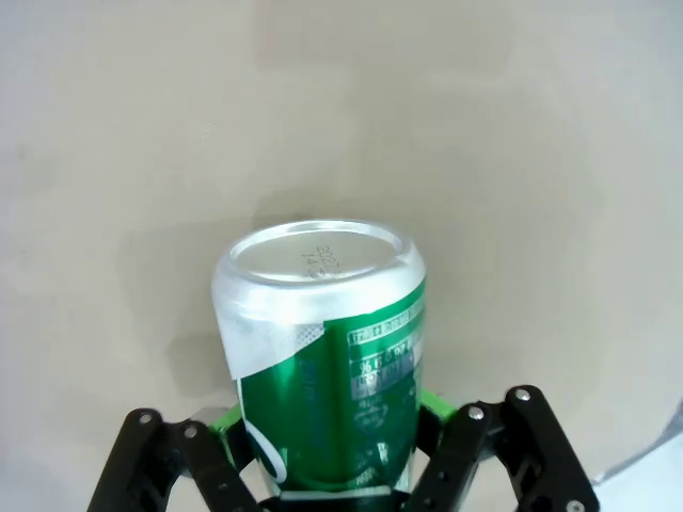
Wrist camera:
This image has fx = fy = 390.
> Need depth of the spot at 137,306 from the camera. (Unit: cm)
13.9 cm.
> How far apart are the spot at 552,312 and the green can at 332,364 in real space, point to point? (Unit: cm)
12.8 cm.
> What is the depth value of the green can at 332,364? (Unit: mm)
90 mm.
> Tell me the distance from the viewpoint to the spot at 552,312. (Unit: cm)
16.4 cm.
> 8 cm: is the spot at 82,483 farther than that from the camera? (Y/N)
Y.
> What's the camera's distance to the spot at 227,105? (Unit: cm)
11.3 cm.
